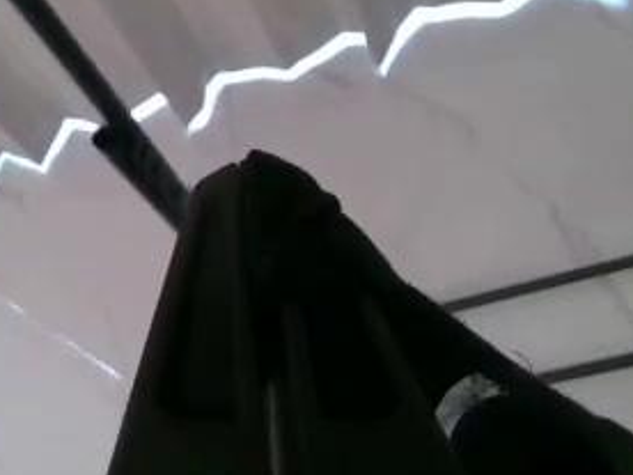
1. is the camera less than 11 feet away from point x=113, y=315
yes
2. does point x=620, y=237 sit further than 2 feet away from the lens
yes
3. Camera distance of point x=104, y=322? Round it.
5 feet
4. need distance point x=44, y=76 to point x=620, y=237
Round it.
3 feet
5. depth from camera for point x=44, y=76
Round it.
4 feet
